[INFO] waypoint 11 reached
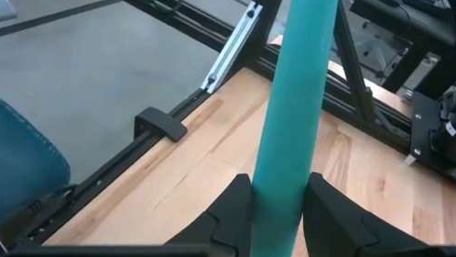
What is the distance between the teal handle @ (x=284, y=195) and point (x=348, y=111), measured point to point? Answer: 422 mm
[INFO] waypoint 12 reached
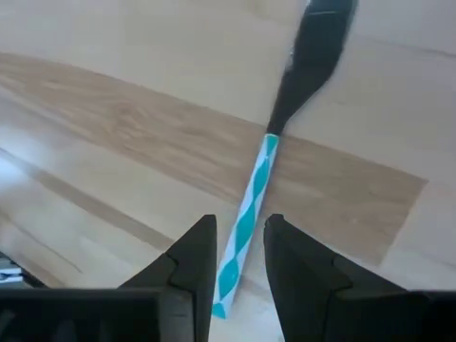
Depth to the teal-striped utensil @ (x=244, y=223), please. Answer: 159 mm
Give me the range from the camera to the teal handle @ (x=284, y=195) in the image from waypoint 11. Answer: 96 mm
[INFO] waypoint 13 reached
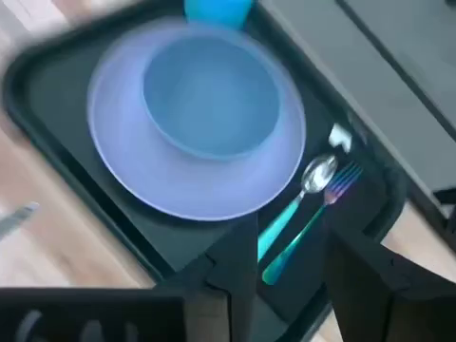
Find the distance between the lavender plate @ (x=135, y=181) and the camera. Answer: 326 mm
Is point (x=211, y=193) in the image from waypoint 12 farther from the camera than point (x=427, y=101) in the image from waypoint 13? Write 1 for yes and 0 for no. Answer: 0
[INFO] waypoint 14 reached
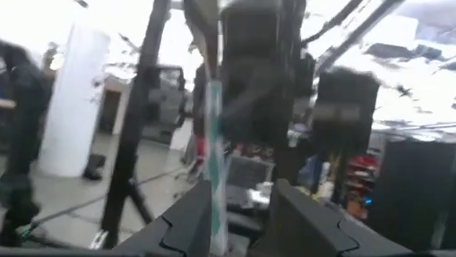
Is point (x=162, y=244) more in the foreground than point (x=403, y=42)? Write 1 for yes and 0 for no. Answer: 1
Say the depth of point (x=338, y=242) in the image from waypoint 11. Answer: 66 mm
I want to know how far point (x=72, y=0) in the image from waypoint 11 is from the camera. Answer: 2170 mm
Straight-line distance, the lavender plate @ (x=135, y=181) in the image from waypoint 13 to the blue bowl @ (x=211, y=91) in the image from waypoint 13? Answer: 135 mm
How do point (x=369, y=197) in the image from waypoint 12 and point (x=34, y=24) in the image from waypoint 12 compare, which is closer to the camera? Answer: point (x=369, y=197) in the image from waypoint 12
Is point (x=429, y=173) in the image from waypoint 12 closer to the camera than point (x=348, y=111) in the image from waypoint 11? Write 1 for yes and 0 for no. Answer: 1
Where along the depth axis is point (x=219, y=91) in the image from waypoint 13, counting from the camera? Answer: 370 mm
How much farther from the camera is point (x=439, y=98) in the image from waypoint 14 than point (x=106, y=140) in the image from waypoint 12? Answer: 3988 mm
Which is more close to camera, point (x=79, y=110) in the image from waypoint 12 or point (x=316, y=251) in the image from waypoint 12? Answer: point (x=316, y=251) in the image from waypoint 12
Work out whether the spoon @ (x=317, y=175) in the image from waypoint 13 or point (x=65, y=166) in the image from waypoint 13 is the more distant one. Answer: the spoon @ (x=317, y=175) in the image from waypoint 13
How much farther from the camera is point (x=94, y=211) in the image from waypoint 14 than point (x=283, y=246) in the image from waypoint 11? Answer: 3199 mm
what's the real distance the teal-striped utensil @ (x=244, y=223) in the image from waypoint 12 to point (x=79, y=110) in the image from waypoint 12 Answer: 130 mm
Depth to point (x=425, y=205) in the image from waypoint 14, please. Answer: 3522 mm
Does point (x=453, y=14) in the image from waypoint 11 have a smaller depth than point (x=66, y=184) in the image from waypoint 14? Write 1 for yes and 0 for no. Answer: 1
